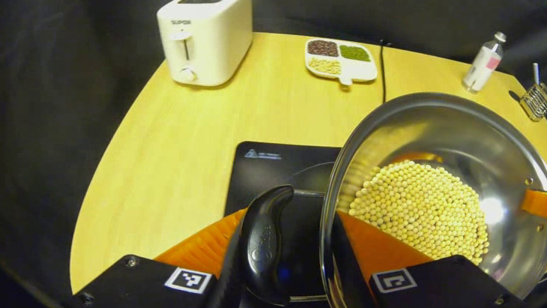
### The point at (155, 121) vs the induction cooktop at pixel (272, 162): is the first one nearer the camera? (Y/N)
N

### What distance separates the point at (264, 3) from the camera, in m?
about 0.499 m

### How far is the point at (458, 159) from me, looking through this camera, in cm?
about 19.4 cm

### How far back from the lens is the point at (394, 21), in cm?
about 46.0 cm

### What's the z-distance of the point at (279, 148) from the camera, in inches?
about 11.3 in

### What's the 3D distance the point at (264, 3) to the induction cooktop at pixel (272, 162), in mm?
about 497 mm

